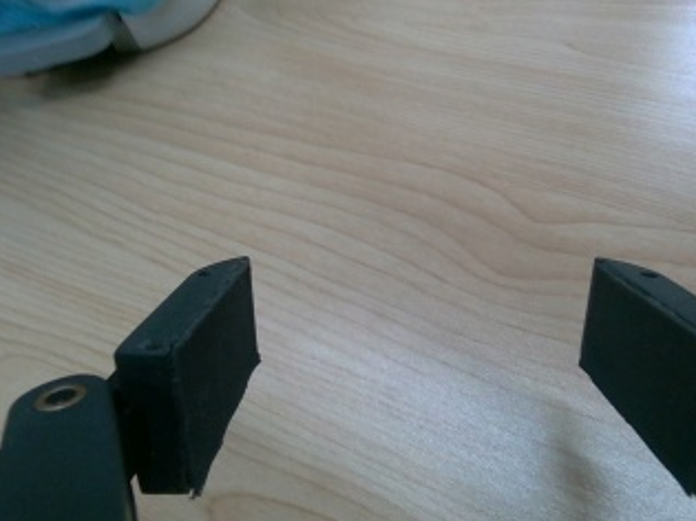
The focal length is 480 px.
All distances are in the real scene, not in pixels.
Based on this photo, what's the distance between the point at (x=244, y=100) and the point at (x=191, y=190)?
6.2 centimeters
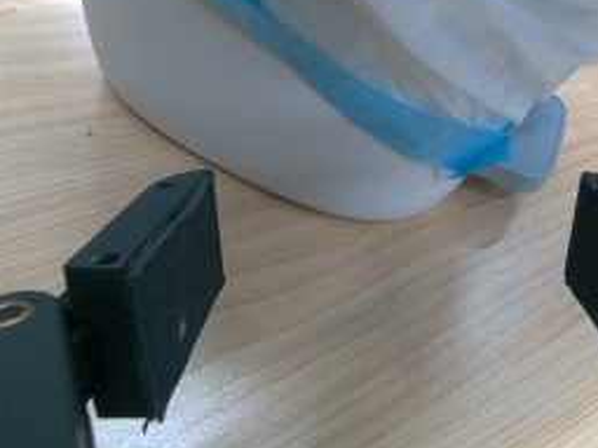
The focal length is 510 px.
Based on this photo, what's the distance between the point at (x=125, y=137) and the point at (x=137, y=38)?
4.7 centimeters
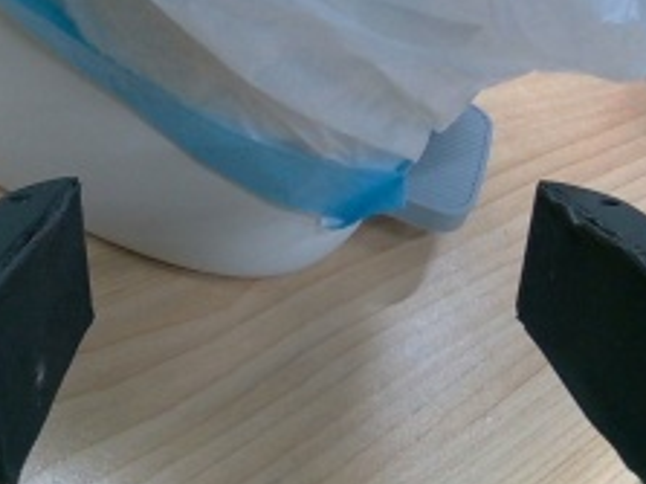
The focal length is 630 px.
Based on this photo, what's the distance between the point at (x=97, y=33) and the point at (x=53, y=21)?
1.1 centimeters
